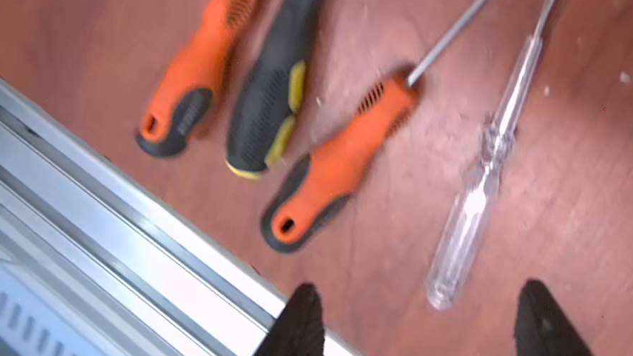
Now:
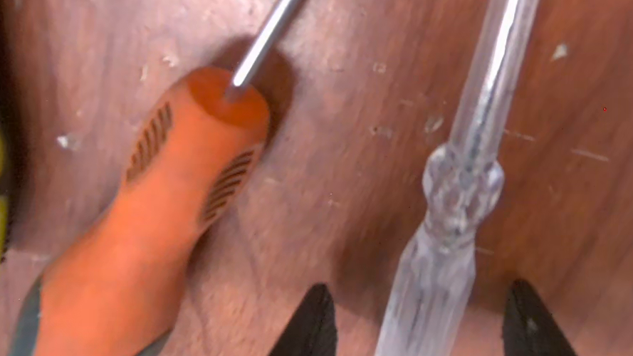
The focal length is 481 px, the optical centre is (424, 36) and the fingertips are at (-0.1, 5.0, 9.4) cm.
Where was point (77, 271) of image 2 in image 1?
[331, 148]
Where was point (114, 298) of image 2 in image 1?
[342, 163]
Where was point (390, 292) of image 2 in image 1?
[459, 187]
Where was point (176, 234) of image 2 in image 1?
[374, 139]
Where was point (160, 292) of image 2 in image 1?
[360, 167]
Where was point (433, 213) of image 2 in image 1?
[481, 155]
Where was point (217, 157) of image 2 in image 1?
[398, 107]
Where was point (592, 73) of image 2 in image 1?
[559, 102]
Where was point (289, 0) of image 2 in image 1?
[435, 52]
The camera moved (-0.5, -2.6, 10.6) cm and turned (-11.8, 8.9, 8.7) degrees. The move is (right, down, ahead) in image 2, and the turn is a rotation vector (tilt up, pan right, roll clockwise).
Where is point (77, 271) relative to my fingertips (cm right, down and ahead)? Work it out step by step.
In image 1: (331, 148)
Lens distortion: small
With the camera's turn undone = (331, 148) rotated by (11.8, -8.9, -8.7) degrees = (266, 68)
Disparity in y = 68 - 271 = -203 px
Pixels from centre = 68 - 36 = 32 px
Depth = (focal length · move down - pixels from centre · move ahead) / disparity = (481 · (-2.6) - 32 · 10.6) / (-203) = (-1250.6 - 339.2) / (-203) = -1589.8 / (-203) = 7.8 cm
Right of the camera ≈ -5.7 cm
Down from the camera ≈ 3.6 cm
Offset = (right, down, depth) - fingertips = (-5.7, 3.6, 7.8) - (-0.1, 5.0, 9.4) = (-5.6, -1.4, -1.6) cm
Would closing now pinch that exact spot? no
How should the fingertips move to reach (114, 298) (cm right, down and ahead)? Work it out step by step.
In image 1: (342, 163)
Lens distortion: small
With the camera's turn undone = (342, 163) rotated by (11.8, -8.9, -8.7) degrees = (280, 80)
Disparity in y = 80 - 298 = -218 px
Pixels from centre = 80 - 36 = 44 px
Depth = (focal length · move down - pixels from centre · move ahead) / disparity = (481 · (-2.6) - 44 · 10.6) / (-218) = (-1250.6 - 466.4) / (-218) = -1717 / (-218) = 7.9 cm
Right of the camera ≈ -5.1 cm
Down from the camera ≈ 4.0 cm
Offset = (right, down, depth) - fingertips = (-5.1, 4.0, 7.9) - (-0.1, 5.0, 9.4) = (-5.0, -1.0, -1.5) cm
Would closing now pinch that exact spot? no
